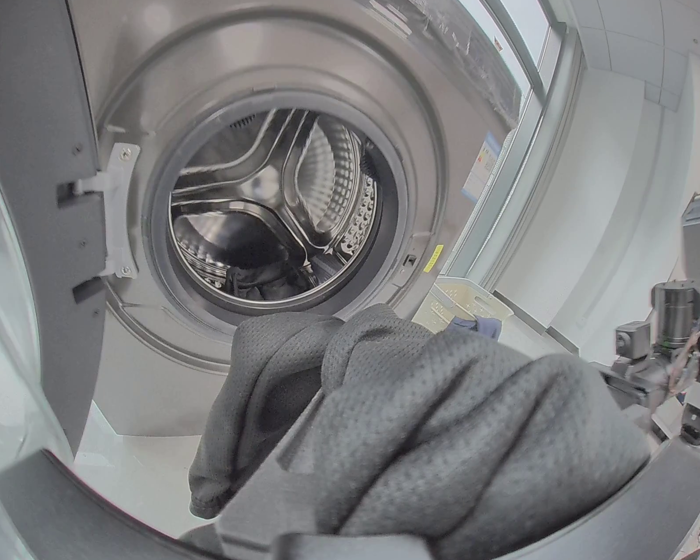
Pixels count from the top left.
> Say the depth of the spot at pixel x=192, y=248. Answer in a sentence.
Measured from the camera, the spot at pixel x=192, y=248 is 18.4 inches away.
> Which one is farther, camera-wise: the spot at pixel x=377, y=322 or the spot at pixel x=322, y=190? Answer in a sentence.
When the spot at pixel x=377, y=322 and the spot at pixel x=322, y=190 are compared by camera distance, the farther is the spot at pixel x=322, y=190.
> Which of these is closer to the viewer: the spot at pixel x=332, y=221 or the spot at pixel x=506, y=121? Answer in a sentence.
Between the spot at pixel x=332, y=221 and the spot at pixel x=506, y=121, the one that comes first in depth is the spot at pixel x=506, y=121.
